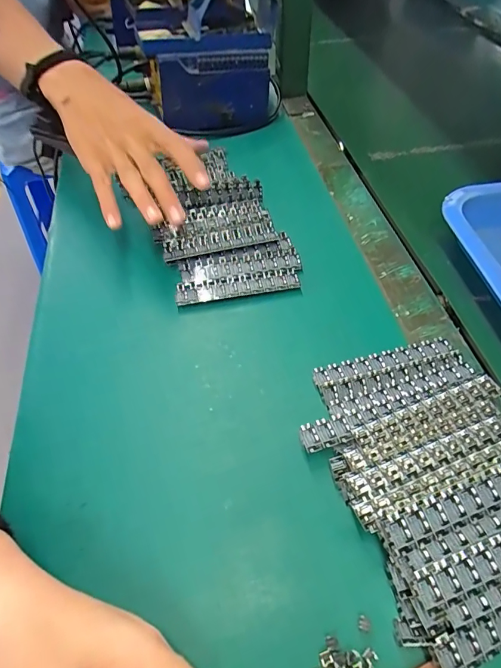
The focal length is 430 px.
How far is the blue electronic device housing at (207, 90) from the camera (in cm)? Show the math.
Opposite edges: (151, 83), (269, 83)
Physical size ≈ 15.6 cm
Apparent size = 269 − 151 = 118 px
Depth = focal length × physical size / apparent size = 430 × 15.6 / 118 = 56.8 cm
